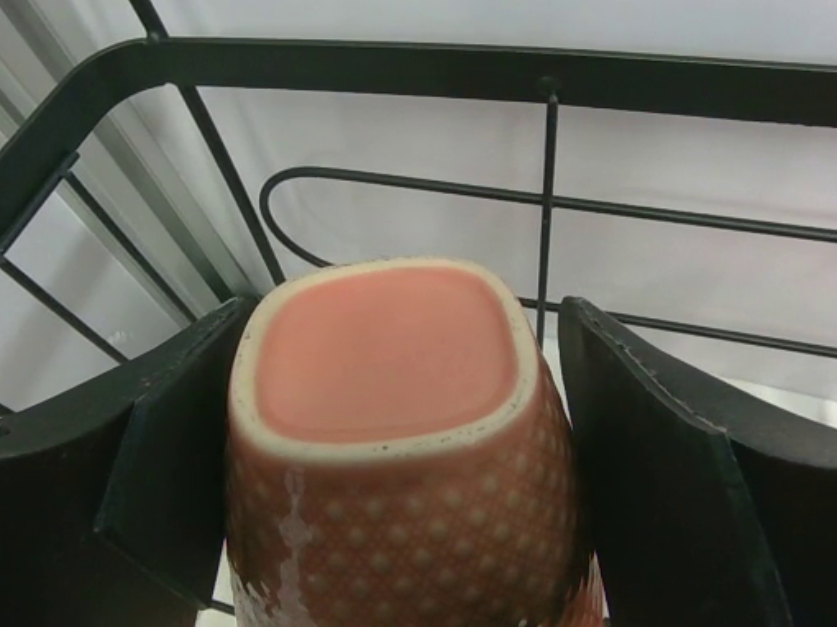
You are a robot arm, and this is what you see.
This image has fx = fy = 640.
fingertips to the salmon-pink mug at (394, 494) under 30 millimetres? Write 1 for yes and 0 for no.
0
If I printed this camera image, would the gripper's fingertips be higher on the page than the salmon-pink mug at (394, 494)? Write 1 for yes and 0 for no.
1
